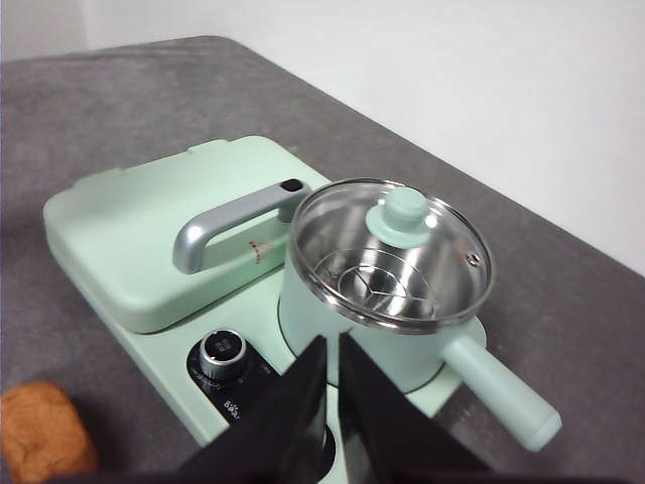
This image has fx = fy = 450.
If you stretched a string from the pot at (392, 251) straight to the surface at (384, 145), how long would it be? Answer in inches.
About 18.2 in
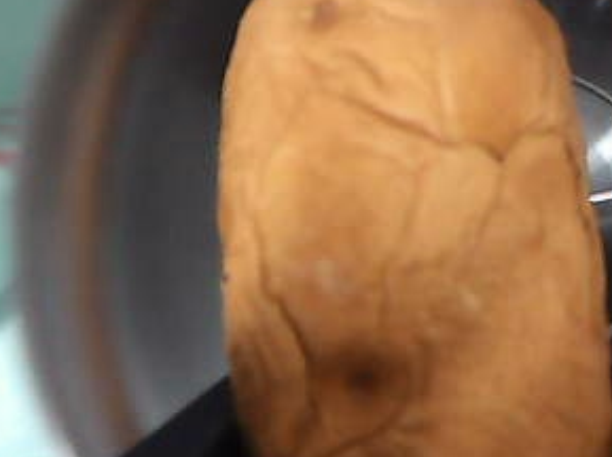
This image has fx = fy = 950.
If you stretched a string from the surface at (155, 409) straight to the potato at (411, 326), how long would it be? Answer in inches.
About 2.5 in
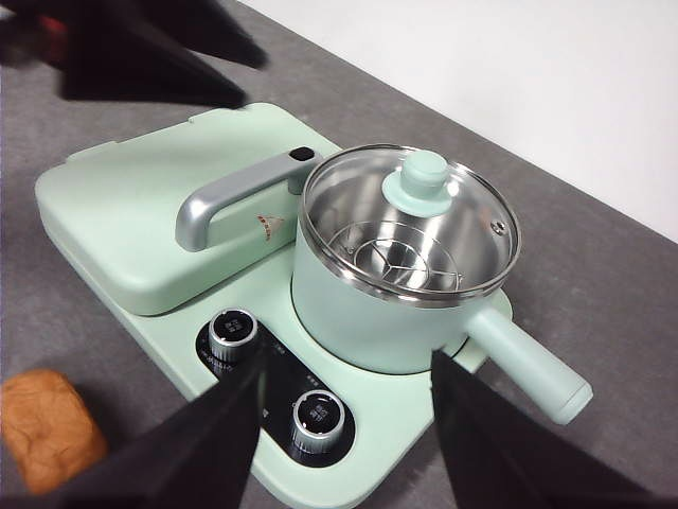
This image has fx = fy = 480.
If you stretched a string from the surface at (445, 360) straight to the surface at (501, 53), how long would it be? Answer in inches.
About 26.1 in
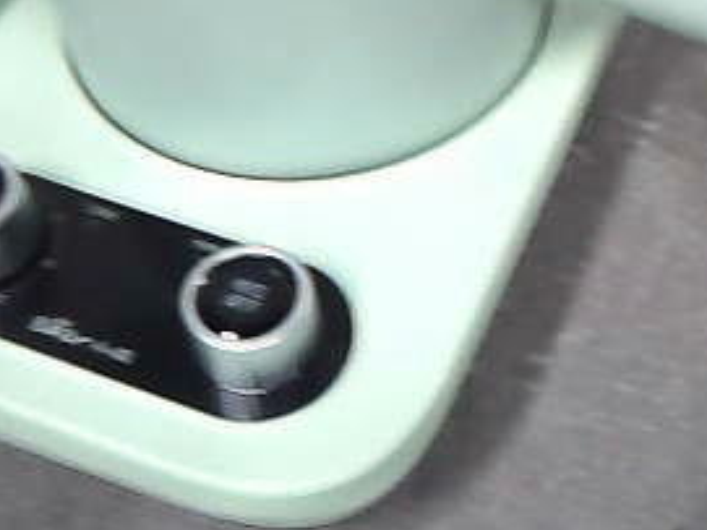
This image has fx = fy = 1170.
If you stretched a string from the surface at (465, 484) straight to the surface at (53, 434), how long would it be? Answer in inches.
About 4.6 in
